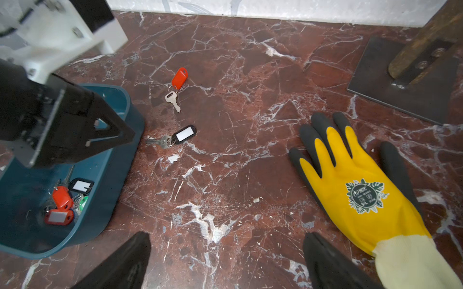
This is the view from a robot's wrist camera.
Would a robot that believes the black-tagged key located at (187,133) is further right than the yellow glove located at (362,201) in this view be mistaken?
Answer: yes
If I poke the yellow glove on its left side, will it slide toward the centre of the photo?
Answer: no
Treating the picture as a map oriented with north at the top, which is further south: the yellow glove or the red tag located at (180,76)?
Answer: the yellow glove
